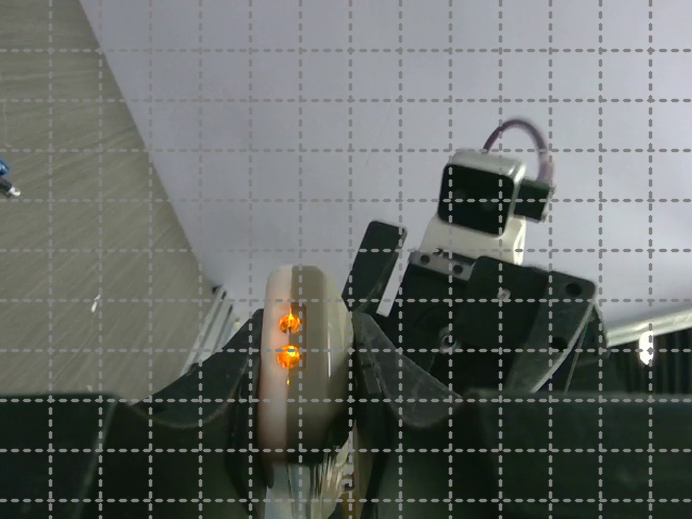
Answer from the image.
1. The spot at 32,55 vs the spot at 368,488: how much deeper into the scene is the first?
approx. 38.8 cm
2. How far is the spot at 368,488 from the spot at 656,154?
approx. 85.5 cm
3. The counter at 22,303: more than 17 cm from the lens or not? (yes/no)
yes
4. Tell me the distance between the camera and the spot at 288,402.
approx. 9.6 cm
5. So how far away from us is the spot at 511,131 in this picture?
approx. 73.5 cm
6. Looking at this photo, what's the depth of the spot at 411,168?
approx. 75.1 cm
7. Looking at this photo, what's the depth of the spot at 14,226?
approx. 38.3 cm
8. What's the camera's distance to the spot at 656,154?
approx. 75.8 cm
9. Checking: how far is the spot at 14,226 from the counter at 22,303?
approx. 6.8 cm
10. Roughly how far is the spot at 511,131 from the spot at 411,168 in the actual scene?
approx. 16.2 cm
